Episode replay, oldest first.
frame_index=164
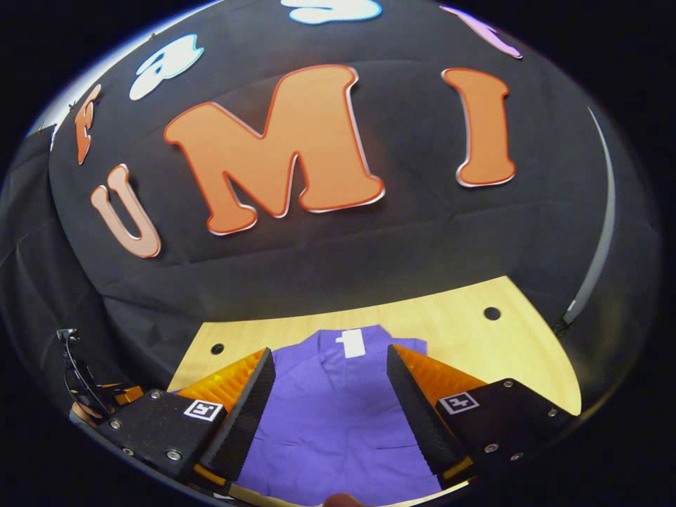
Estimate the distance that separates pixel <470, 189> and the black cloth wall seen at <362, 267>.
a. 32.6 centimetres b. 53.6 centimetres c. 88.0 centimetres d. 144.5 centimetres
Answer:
a. 32.6 centimetres
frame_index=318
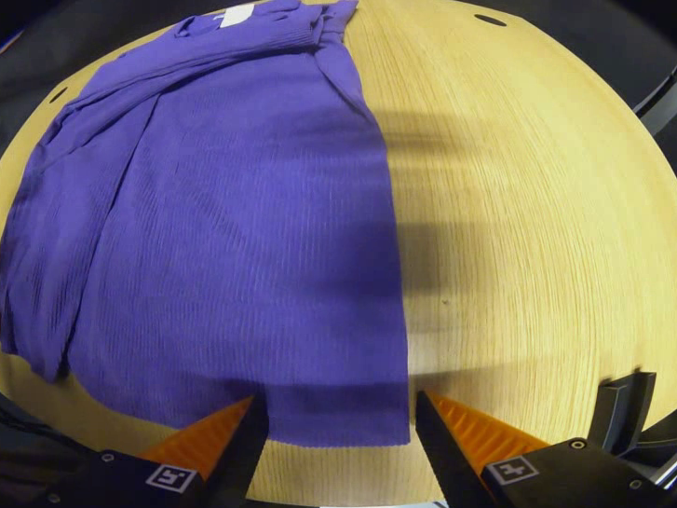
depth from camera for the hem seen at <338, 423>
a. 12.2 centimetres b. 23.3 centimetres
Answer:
a. 12.2 centimetres
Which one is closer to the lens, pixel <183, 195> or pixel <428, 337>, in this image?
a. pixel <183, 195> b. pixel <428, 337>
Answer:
b. pixel <428, 337>
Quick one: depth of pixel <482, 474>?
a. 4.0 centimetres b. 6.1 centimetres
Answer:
b. 6.1 centimetres
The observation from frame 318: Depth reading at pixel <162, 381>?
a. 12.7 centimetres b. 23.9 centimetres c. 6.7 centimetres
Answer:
a. 12.7 centimetres
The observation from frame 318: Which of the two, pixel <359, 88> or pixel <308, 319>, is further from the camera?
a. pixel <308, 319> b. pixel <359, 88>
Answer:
b. pixel <359, 88>
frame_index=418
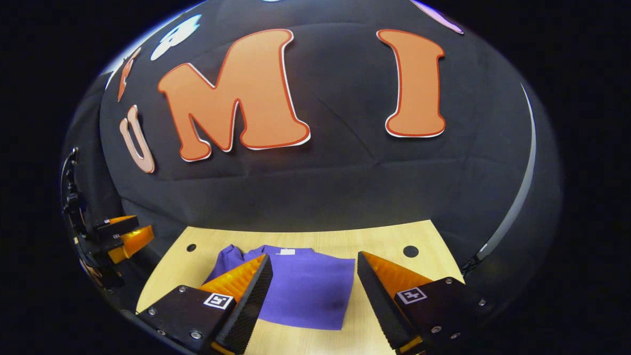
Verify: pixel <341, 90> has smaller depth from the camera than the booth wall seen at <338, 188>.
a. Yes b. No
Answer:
a. Yes
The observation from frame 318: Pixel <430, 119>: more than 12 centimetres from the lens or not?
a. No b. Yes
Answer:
b. Yes
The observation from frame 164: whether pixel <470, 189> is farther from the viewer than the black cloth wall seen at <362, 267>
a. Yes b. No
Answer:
b. No
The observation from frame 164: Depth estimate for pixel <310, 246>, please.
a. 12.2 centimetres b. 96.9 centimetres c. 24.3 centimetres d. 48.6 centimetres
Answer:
d. 48.6 centimetres
